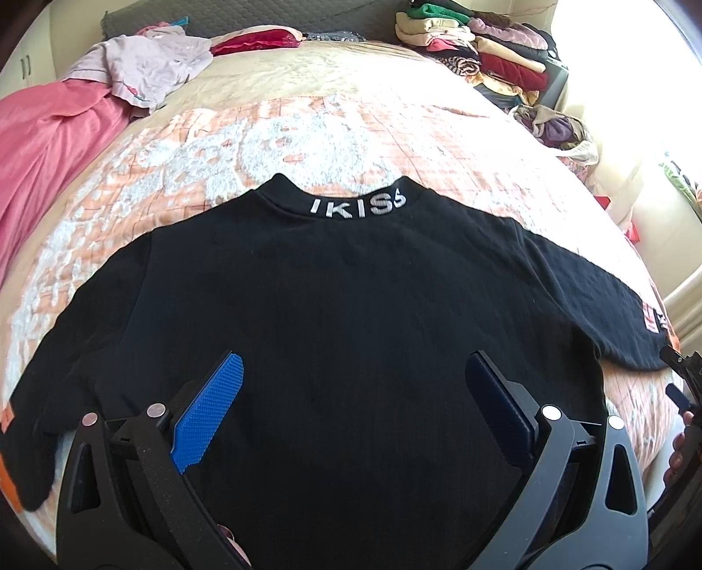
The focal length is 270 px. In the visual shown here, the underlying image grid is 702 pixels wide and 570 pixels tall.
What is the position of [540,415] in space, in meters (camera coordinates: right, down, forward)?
(0.059, 0.041, 0.063)

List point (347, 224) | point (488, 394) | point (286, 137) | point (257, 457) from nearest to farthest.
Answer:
1. point (488, 394)
2. point (257, 457)
3. point (347, 224)
4. point (286, 137)

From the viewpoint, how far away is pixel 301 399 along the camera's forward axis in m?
0.151

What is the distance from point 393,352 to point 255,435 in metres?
0.101

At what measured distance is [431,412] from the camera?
153 mm

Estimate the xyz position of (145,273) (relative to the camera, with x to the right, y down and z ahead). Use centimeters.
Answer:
(-16.8, -0.9, 17.7)

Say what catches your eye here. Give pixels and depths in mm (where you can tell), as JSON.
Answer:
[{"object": "small black sweatshirt", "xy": [343, 307], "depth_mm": 186}, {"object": "pale garment", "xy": [144, 69]}]

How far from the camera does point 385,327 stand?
182mm

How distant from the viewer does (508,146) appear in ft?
1.377

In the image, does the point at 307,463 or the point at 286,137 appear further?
the point at 286,137

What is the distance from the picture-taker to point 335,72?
0.591 metres

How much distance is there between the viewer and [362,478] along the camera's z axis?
12.6 cm

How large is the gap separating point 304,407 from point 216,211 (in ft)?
0.586

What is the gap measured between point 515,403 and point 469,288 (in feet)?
0.484

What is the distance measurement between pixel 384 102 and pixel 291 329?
0.501m

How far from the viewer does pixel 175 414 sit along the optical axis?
6.6 cm

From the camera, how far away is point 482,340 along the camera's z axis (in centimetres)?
18.4

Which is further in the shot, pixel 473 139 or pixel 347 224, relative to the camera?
pixel 473 139
